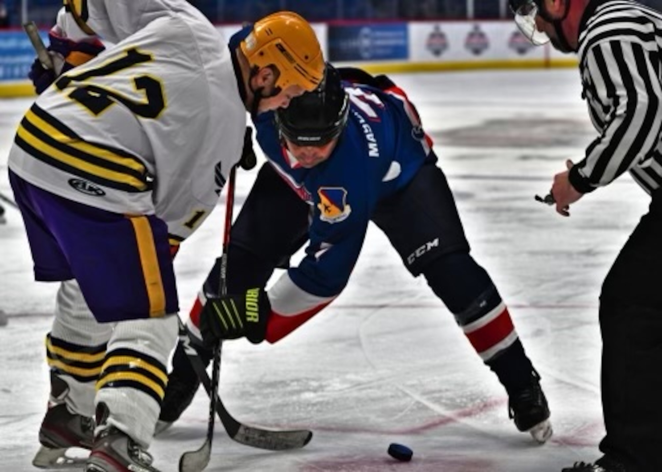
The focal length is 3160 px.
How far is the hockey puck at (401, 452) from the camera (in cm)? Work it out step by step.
Endpoints: (387, 447), (412, 456)
True size ≈ 5.7 cm
Size in pixels = sqrt((412 - 387)^2 + (456 - 447)^2) = 27 px
Depth = focal length * true size / size in pixels = 3160 * 5.7 / 27 = 667.1 cm
